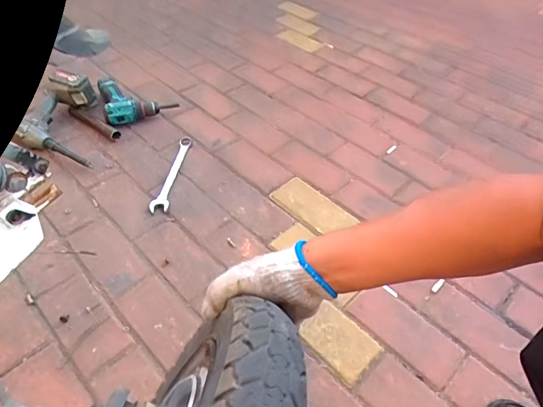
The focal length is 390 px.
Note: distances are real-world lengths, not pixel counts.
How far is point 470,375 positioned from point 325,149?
59.4 cm

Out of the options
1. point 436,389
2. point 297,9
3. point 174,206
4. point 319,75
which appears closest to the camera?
point 436,389

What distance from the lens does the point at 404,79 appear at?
48.60 inches

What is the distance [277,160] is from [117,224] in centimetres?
40.6

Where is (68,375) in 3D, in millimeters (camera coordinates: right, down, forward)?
(-324, 274, 628)

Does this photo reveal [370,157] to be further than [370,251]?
Yes

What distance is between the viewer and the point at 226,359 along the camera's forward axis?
28.0 cm

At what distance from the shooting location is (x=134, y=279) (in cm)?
75.0

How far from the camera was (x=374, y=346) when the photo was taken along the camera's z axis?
2.205ft

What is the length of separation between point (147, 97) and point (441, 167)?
851 millimetres

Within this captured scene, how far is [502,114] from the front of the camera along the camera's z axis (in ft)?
3.569

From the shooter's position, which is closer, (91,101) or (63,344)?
(63,344)

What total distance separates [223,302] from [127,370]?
333 mm

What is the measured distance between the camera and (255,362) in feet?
0.902

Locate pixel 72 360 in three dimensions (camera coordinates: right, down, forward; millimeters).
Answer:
(-326, 257, 645)

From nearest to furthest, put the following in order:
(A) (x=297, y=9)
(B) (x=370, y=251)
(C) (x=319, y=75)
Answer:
1. (B) (x=370, y=251)
2. (C) (x=319, y=75)
3. (A) (x=297, y=9)

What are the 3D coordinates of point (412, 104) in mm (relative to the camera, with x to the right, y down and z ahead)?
(419, -295, 1168)

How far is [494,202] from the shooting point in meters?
0.358

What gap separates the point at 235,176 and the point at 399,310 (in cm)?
47.8

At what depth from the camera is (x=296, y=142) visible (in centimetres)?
103.8

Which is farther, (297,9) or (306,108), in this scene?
(297,9)

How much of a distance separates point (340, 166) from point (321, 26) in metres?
0.847

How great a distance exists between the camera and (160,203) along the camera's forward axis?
0.877 m
